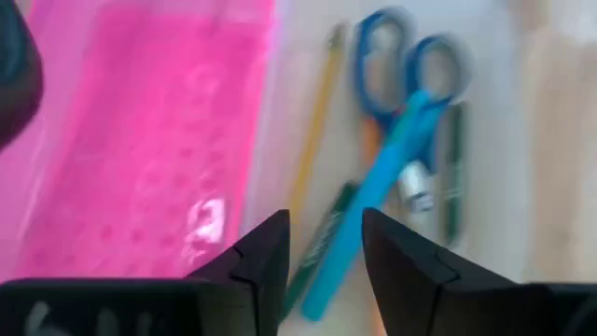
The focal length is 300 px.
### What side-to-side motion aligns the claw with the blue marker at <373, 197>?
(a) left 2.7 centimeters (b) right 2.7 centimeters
b

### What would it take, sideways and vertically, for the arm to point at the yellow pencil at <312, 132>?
left 0.3 centimeters / up 1.5 centimeters

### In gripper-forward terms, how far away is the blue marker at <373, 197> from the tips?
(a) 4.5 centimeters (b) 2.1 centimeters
a

